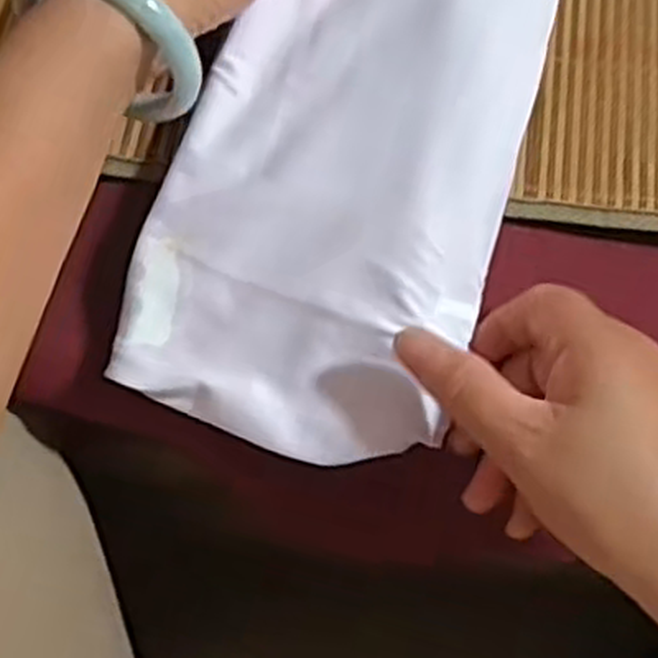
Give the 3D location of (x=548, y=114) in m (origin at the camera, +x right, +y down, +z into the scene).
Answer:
(0.098, -0.096, 0.414)

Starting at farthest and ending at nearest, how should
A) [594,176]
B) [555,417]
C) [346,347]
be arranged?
1. [594,176]
2. [346,347]
3. [555,417]

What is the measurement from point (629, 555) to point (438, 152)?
0.171 meters

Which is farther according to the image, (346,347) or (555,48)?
(555,48)

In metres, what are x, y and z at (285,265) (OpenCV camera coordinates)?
(-0.016, -0.025, 0.371)

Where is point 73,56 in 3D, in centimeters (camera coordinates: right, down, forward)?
(-8.8, -9.4, 33.0)

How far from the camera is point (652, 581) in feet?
0.963

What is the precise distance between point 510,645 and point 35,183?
57.3cm

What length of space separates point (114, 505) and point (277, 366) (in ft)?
1.412

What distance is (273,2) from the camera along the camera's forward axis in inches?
16.35

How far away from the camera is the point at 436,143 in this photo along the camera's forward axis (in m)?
0.379

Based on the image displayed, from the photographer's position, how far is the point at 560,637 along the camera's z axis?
738 mm

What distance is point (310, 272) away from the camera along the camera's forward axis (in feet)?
1.209

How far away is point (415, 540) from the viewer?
792 mm

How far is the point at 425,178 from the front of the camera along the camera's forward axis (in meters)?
0.374

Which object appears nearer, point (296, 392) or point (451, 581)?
point (296, 392)

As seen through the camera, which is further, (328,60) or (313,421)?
(328,60)

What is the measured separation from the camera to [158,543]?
77.5cm

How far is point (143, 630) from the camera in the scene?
768 mm

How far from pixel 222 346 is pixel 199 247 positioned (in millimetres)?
41

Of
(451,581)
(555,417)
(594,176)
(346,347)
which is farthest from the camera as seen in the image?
(451,581)

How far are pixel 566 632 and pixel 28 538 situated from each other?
46.2cm

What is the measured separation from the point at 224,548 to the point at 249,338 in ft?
1.476
